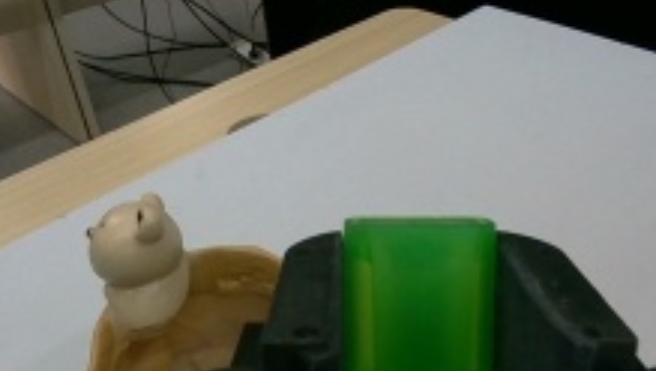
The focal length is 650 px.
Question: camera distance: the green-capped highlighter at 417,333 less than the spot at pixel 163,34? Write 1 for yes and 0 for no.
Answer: 1

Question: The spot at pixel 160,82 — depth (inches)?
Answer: 82.5 in

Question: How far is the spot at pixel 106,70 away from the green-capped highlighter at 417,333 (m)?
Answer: 2.250 m

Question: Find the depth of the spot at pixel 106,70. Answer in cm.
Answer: 218.3 cm

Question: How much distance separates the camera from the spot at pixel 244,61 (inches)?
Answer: 83.9 in

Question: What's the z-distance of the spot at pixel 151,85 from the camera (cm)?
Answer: 208.7 cm

